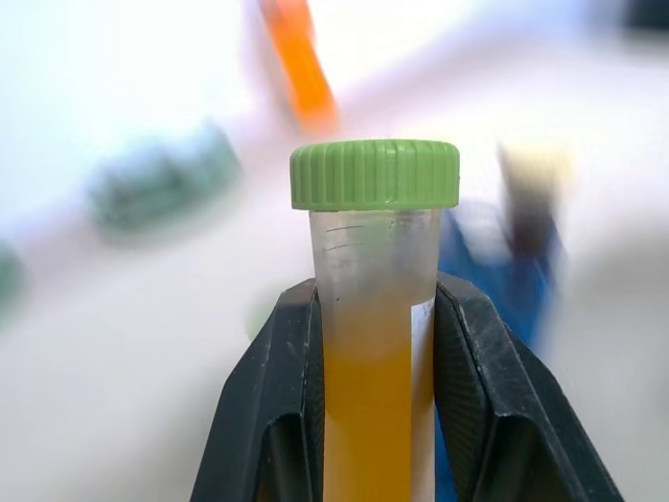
| pixel (256, 397)-pixel (335, 375) closer to camera | pixel (256, 397) |
| lens-to-green-capped yellow tube at pixel (375, 346) distance | 3.1 inches |
| depth reading for pixel (512, 382) | 2.4 inches |
